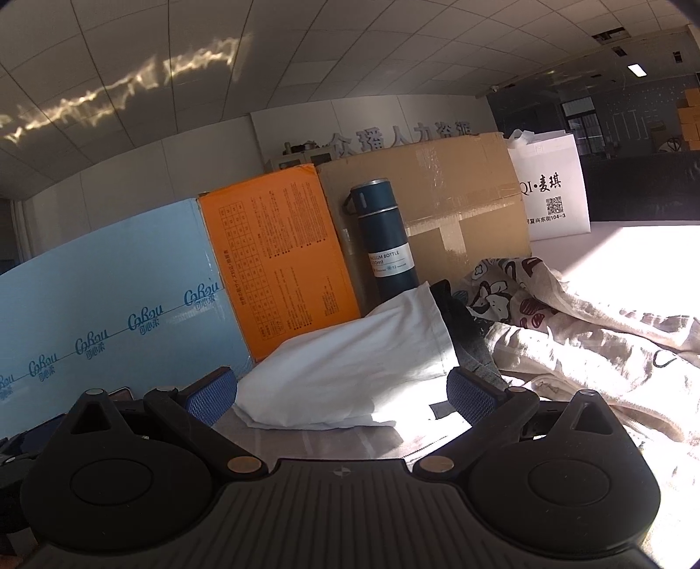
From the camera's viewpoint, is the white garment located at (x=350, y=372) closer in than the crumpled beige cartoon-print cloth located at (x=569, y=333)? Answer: No
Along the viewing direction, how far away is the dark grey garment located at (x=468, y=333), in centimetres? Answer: Around 33.5 cm
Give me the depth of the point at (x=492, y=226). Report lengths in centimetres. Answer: Around 60.7 cm
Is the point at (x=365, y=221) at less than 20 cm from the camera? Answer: No
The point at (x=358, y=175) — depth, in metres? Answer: Around 0.544 m
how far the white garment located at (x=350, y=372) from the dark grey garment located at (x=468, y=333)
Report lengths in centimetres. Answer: Around 13.5 cm
